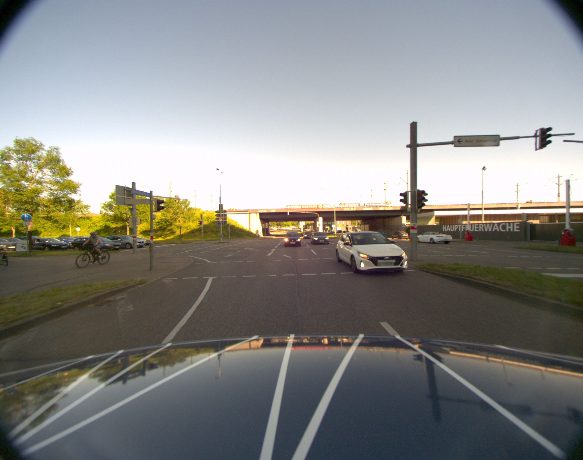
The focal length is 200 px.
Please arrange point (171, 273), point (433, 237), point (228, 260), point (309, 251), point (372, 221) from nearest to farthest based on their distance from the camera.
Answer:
point (171, 273) → point (228, 260) → point (309, 251) → point (433, 237) → point (372, 221)

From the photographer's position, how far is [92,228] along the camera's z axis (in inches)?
1985

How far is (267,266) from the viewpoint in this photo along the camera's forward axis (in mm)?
9902

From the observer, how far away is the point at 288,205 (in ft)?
165

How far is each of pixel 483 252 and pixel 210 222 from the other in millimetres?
47346

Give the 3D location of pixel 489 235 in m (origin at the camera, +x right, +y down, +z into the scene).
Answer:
(26.85, 0.46, 27.87)

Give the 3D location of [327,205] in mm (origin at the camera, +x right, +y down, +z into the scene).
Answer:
(8615, -6566, 50044)

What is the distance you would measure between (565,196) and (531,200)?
133ft

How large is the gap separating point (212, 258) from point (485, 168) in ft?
156

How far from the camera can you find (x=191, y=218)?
130 feet

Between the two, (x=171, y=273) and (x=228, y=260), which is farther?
(x=228, y=260)

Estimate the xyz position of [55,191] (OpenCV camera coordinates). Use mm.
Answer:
(-23631, -4110, 20376)

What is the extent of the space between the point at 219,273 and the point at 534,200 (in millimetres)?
66975

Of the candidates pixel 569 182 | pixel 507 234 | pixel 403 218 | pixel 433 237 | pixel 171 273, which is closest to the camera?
pixel 171 273

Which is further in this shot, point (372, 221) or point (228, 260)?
point (372, 221)

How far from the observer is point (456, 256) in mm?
11169

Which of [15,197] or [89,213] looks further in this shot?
[89,213]

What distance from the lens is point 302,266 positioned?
9.61 metres

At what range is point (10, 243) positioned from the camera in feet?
72.1

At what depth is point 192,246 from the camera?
2494 centimetres

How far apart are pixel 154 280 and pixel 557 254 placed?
22.4 meters

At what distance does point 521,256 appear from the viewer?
38.5 feet

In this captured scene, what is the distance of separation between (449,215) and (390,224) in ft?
44.5
